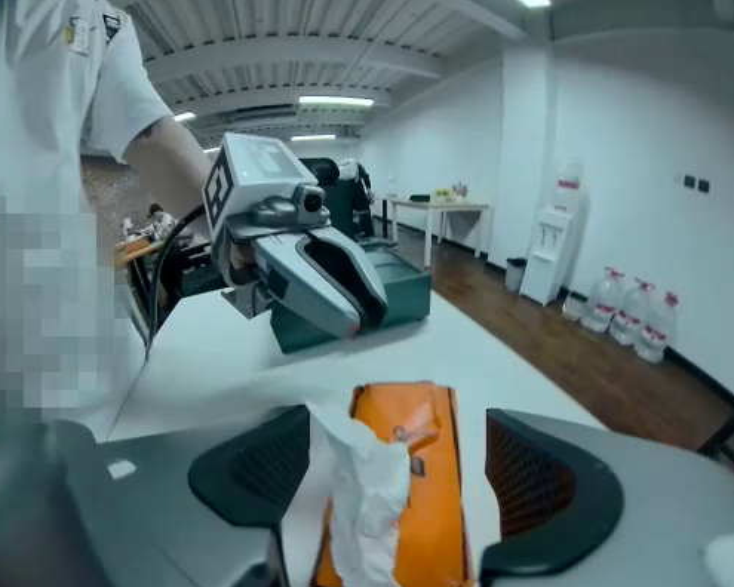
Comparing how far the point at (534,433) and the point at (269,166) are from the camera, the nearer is the point at (534,433).
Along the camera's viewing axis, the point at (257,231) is 6 in out.
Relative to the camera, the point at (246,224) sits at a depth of 7 in.
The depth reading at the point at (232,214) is 6 in.
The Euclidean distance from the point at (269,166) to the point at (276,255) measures 3 in.
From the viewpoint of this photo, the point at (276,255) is 6 in away.
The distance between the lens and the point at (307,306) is 6 in.
